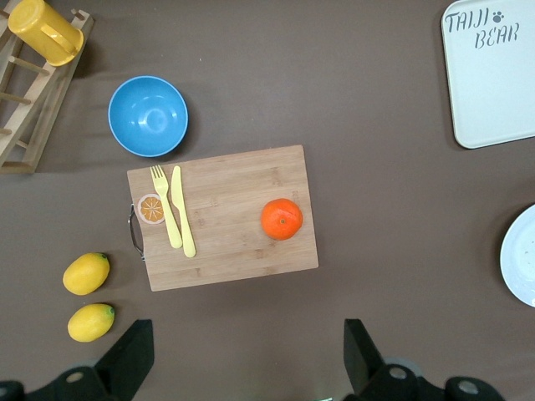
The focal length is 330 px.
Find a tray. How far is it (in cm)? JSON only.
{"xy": [229, 188], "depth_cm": 60.5}
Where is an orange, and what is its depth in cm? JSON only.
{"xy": [281, 219], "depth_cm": 55.5}
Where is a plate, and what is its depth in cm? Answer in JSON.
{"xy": [517, 256], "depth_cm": 64.3}
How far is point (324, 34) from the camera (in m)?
0.587
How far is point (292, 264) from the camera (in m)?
0.626
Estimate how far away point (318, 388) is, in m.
0.671
